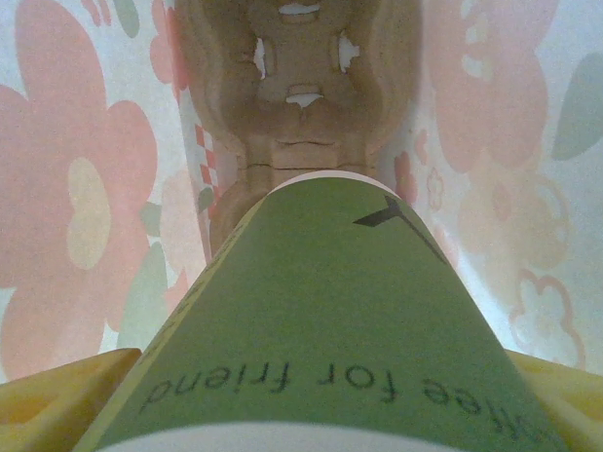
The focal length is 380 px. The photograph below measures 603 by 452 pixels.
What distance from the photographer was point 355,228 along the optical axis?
0.081 metres

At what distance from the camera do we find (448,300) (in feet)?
0.217

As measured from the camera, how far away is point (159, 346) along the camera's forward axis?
0.204 ft

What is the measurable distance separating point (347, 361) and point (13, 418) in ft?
0.199

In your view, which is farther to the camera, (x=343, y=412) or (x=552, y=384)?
(x=552, y=384)

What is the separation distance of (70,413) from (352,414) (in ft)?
0.175

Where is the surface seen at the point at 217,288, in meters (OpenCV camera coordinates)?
(-0.015, 0.012, 0.070)

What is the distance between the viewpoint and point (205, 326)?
60 mm

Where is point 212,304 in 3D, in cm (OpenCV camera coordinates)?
(-1.5, 1.3, 6.5)

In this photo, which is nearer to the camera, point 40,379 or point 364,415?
point 364,415

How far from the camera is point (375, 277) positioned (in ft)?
0.216

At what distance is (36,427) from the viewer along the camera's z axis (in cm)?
6.0

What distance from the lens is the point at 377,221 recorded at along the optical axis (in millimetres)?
86

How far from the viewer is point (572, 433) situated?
6.1 centimetres

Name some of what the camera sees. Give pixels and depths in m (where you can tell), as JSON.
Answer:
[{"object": "small green paper cup", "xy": [326, 301], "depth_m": 0.060}, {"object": "moulded brown pulp carrier", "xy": [301, 96]}, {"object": "flower-printed white paper bag", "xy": [81, 184]}]

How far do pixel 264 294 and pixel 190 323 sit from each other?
0.013 metres

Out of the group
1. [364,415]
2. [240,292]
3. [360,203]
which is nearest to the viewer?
[364,415]
